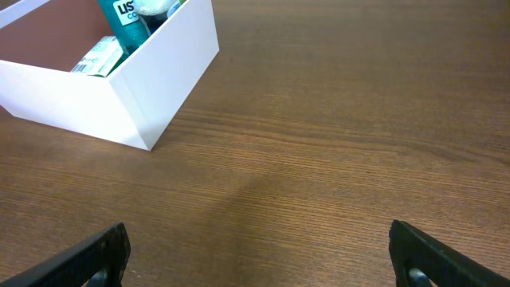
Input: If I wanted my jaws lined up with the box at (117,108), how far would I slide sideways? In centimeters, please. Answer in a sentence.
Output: The horizontal offset in the image from the tool tip to the box at (117,108) is 12.0 cm to the left.
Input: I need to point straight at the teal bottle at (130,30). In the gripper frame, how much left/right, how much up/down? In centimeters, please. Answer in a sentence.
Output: Aligning the claw with the teal bottle at (130,30) in the gripper frame takes 14.1 cm to the left and 6.6 cm up.
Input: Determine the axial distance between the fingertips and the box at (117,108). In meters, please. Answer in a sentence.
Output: The along-axis distance from the fingertips to the box at (117,108) works out to 0.146 m.
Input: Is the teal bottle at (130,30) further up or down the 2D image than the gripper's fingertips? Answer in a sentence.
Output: The teal bottle at (130,30) is further up in the 2D image.
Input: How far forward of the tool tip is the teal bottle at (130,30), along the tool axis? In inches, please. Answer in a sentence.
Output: Along the tool axis, the teal bottle at (130,30) sits beyond the tool tip by 9.6 in.
